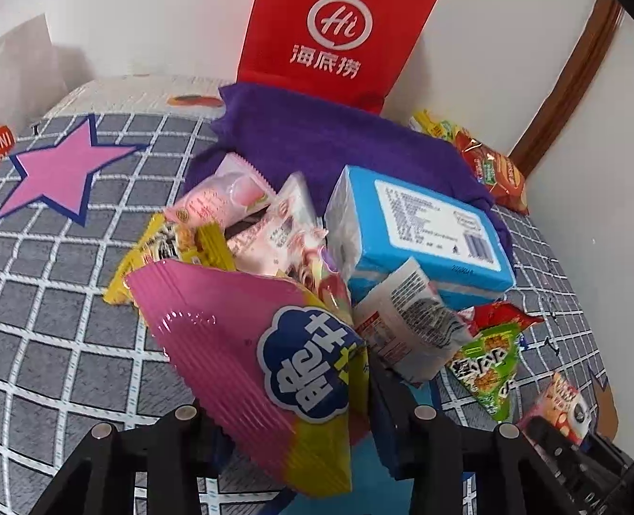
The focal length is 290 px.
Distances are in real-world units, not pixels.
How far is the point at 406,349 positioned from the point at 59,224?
272 mm

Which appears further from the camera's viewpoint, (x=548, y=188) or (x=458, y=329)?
(x=548, y=188)

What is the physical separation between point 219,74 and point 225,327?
1.647 ft

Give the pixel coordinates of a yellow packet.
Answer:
(157, 257)

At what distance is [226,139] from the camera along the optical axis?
215 mm

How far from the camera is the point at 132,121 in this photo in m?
0.263

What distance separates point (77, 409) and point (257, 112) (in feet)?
1.111

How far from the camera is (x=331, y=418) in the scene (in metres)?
0.078

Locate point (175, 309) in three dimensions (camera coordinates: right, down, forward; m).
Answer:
(-0.041, 0.014, 0.076)

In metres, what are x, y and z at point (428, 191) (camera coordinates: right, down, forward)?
(0.096, -0.059, 0.236)

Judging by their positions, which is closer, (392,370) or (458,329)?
(458,329)

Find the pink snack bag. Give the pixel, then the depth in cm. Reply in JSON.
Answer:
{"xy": [257, 361], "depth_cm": 7.7}

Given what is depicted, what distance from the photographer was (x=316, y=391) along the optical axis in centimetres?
7.9

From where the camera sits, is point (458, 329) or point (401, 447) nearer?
point (401, 447)

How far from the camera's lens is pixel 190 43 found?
1.177 ft

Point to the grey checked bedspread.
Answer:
(48, 309)

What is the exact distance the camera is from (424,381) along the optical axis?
0.595 feet

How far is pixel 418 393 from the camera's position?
180 mm

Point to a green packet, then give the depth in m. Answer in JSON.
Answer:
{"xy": [490, 366], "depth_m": 0.174}

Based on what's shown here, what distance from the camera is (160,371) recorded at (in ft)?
0.439

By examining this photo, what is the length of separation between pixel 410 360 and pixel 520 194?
467mm

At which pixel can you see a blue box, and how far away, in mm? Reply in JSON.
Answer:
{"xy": [424, 233], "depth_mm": 195}
